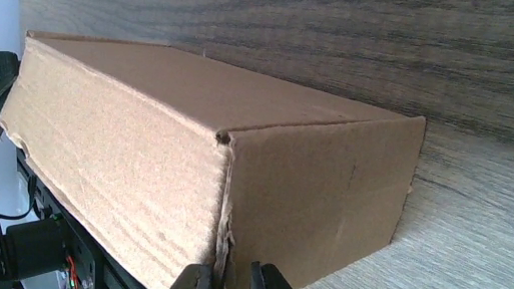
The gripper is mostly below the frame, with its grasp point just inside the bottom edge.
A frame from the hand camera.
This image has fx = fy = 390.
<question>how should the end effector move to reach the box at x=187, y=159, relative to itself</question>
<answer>left: 0.01 meters; up: 0.03 meters; forward: 0.01 meters</answer>
